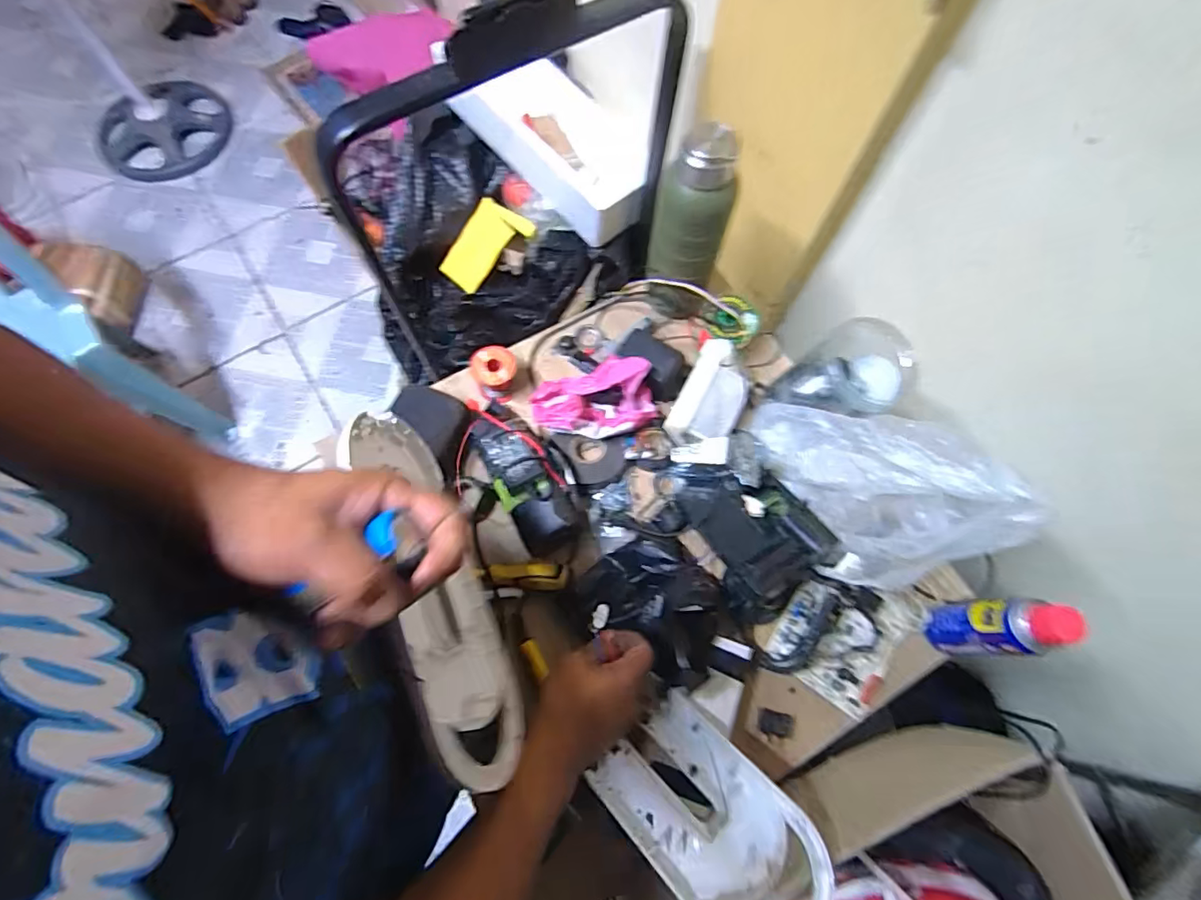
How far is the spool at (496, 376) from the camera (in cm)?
69.9
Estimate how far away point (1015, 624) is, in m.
0.524
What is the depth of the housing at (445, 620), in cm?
43.8
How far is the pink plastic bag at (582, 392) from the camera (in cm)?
67.2
